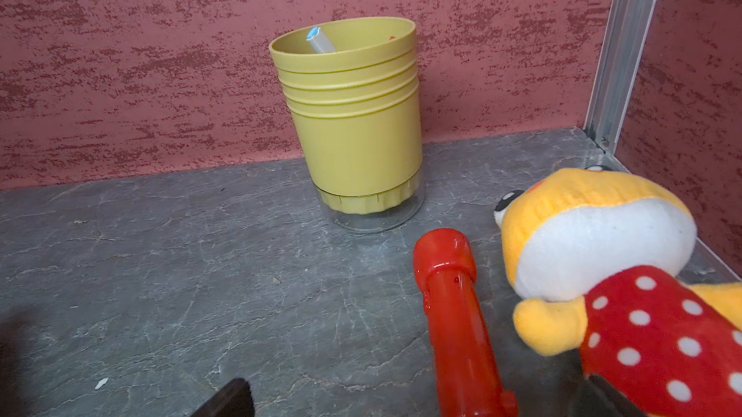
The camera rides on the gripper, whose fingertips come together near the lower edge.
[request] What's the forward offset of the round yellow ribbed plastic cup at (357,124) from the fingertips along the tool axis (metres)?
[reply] 0.189m
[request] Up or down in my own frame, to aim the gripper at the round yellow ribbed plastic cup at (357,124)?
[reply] up
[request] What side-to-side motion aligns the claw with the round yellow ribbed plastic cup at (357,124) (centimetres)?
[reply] left: 4.2cm
